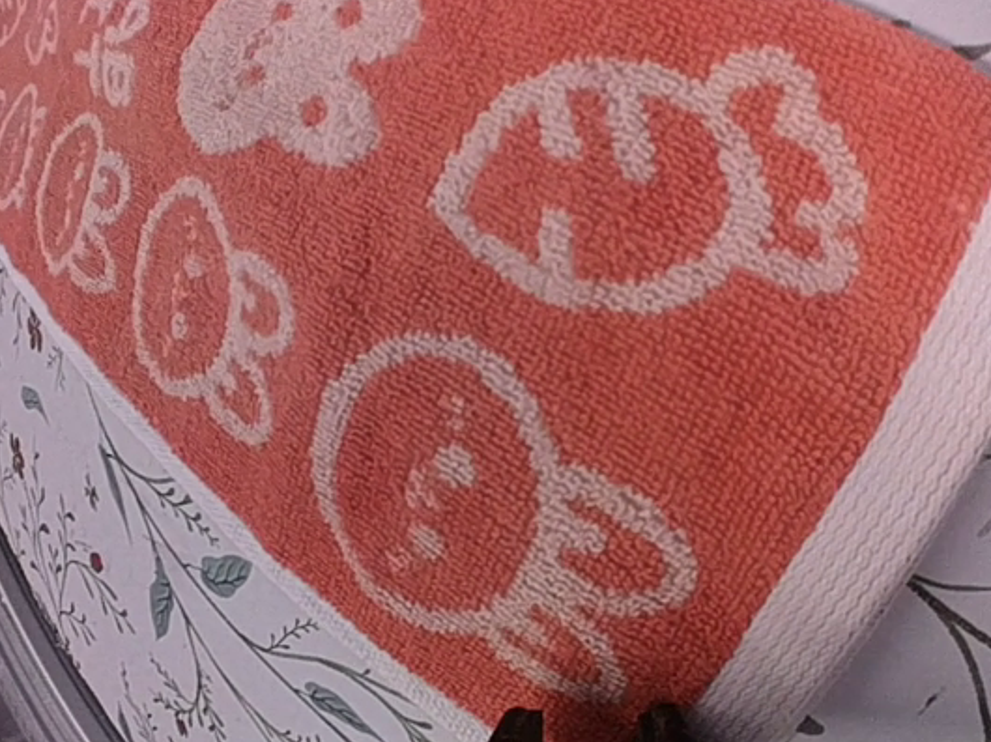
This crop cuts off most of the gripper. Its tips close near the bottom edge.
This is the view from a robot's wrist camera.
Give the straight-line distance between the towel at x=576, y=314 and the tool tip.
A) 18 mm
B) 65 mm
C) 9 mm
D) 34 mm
B
